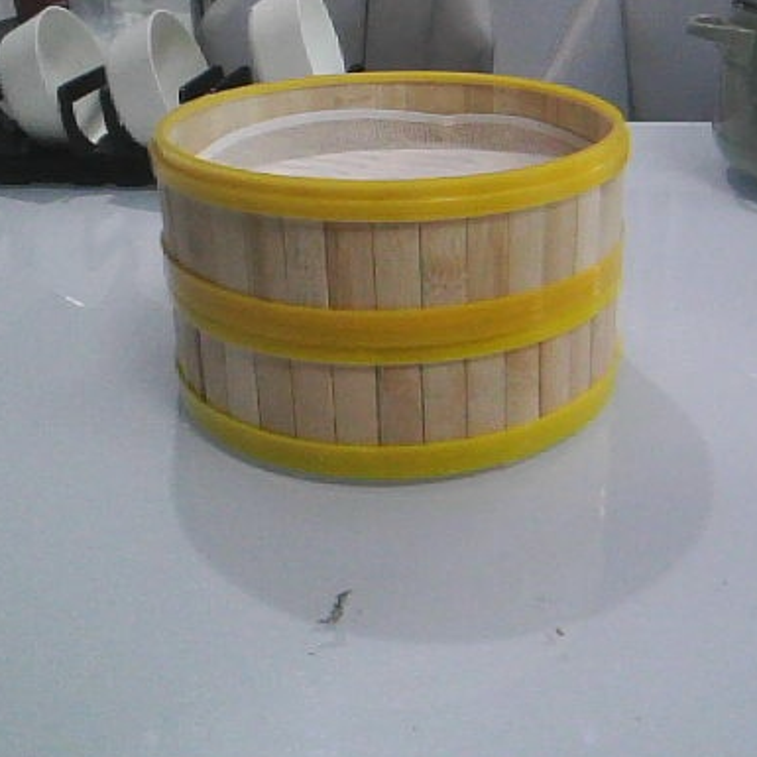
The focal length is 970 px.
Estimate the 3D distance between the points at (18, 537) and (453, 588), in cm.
17.0
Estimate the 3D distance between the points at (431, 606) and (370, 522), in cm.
5.4
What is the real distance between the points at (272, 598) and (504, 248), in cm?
15.5
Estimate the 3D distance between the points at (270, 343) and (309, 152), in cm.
18.0
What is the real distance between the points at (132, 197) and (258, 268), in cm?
42.9
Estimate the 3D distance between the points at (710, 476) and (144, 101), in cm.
52.5
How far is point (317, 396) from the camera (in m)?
0.389
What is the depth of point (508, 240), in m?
0.375
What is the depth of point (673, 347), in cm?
51.8
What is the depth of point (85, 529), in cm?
37.9
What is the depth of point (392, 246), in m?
0.363
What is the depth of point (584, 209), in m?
0.396
